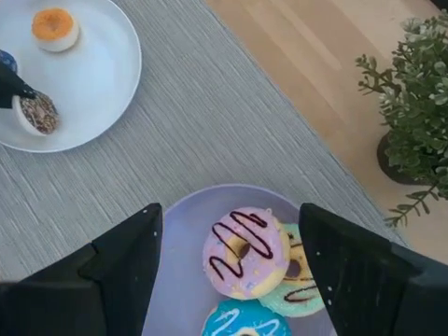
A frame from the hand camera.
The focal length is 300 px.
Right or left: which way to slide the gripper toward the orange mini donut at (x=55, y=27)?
Going by the photo, left.

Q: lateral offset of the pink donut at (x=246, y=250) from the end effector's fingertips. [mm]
22 millimeters right or so.

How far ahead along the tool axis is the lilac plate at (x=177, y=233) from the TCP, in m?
About 0.176 meters along the axis.

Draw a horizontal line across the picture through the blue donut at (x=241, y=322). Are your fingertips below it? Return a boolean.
False.

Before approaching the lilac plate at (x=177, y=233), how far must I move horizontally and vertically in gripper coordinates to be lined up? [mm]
It's 44 millimeters left and 117 millimeters down.

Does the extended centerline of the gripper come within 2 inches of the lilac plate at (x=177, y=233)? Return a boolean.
False

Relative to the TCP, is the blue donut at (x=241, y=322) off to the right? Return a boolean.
True

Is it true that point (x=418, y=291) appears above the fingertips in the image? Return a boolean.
False.

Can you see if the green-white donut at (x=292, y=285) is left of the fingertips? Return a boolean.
False

